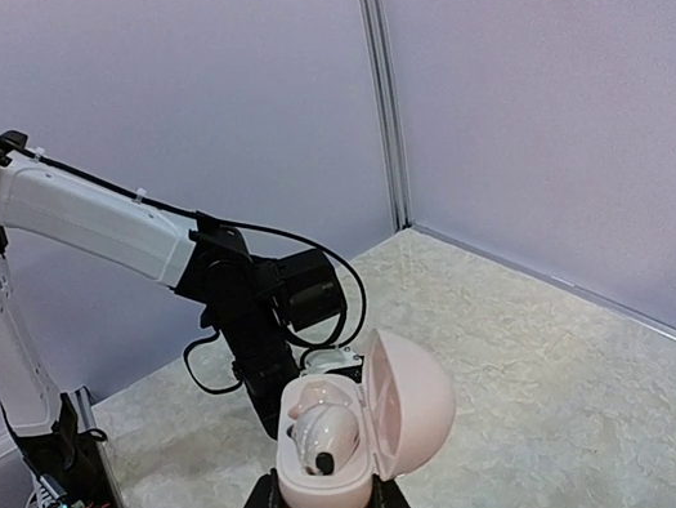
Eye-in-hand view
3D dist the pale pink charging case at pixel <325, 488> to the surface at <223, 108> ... 665 mm
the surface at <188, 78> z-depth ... 603 mm
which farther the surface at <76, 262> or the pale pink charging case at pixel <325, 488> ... the surface at <76, 262>
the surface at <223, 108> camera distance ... 655 mm
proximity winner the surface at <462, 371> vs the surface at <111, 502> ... the surface at <111, 502>
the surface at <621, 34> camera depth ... 443 mm
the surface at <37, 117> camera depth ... 482 mm
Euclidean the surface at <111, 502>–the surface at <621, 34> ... 876 mm
